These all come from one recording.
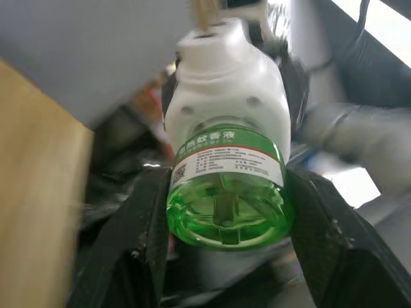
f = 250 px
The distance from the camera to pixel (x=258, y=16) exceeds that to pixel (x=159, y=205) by 0.082 m.
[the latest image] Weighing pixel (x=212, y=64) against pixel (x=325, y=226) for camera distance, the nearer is pixel (x=325, y=226).
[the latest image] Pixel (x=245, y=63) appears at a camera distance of 0.092 m.
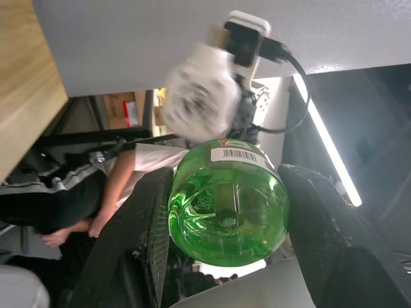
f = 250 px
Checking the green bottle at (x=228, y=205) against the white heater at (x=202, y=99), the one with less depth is the green bottle.
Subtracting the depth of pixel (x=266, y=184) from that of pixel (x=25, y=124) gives 0.271 m.
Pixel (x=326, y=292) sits 0.064 m from the camera.
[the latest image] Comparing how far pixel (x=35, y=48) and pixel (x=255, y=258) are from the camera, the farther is pixel (x=35, y=48).
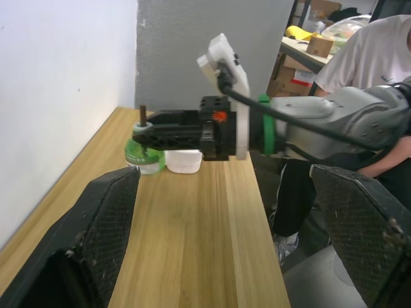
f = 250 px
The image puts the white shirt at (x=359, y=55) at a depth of 0.938 m.
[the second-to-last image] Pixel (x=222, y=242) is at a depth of 0.092 m.
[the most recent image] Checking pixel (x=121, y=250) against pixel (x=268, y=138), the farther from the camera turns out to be pixel (x=268, y=138).
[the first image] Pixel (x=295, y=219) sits 0.080 m from the camera.
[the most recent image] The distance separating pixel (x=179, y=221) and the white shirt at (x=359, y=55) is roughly 0.988 m.
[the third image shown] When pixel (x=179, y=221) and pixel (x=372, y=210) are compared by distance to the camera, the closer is pixel (x=372, y=210).
